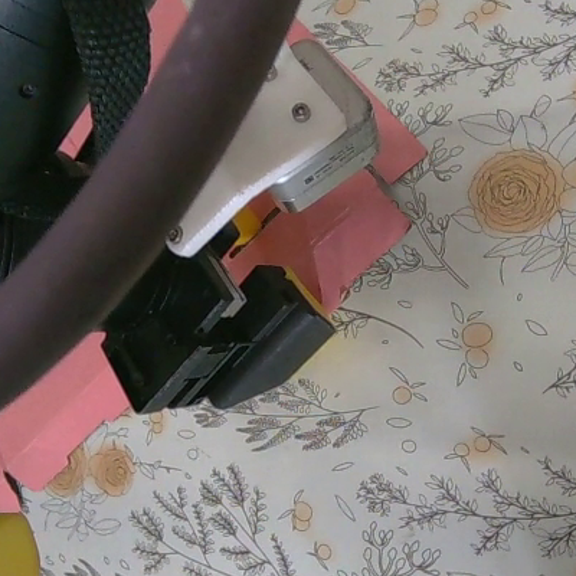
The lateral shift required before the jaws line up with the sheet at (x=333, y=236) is 0.013 meters to the right.
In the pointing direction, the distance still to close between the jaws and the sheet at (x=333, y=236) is 0.195 meters.
